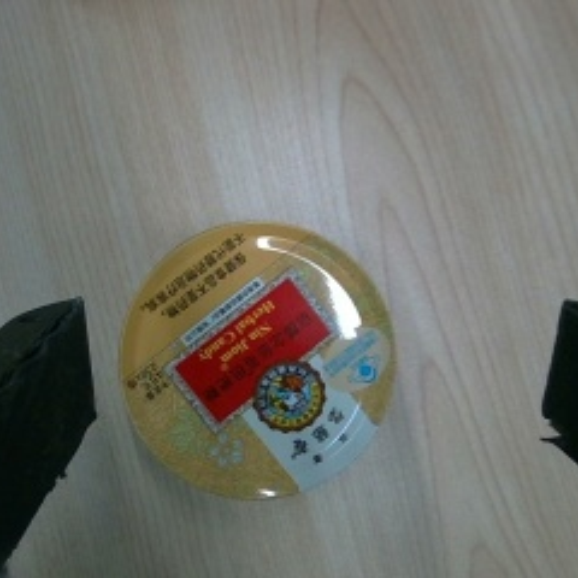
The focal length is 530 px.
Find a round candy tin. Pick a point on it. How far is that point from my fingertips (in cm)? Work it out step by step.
Where the fingertips would meet: at (312, 319), depth ~ 11.2 cm
Round candy tin: at (258, 355), depth ~ 12.9 cm
Forward = object depth - fingertip depth = 12.9 - 11.2 = 1.7 cm
Right of the fingertips ~ -1.2 cm
Down from the fingertips ~ 1.0 cm
Straight-line distance = sqrt(forward**2 + right**2 + down**2) = sqrt(1.7**2 + (-1.2)**2 + 1.0**2) = 2.3 cm
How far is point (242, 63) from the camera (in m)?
0.155
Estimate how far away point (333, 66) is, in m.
0.158
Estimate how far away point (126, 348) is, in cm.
12.7
